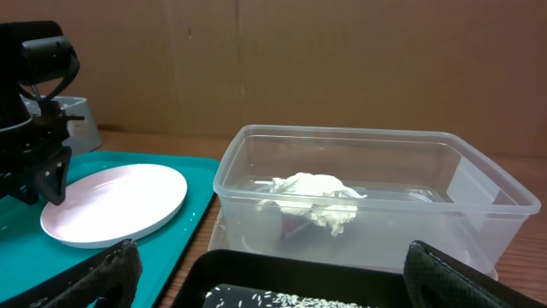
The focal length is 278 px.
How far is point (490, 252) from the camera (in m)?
0.280
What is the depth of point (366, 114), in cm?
57.9
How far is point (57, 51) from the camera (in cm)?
32.1
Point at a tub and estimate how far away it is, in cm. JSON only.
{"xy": [248, 171], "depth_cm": 43.0}
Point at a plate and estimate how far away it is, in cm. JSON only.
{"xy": [119, 201], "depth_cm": 41.0}
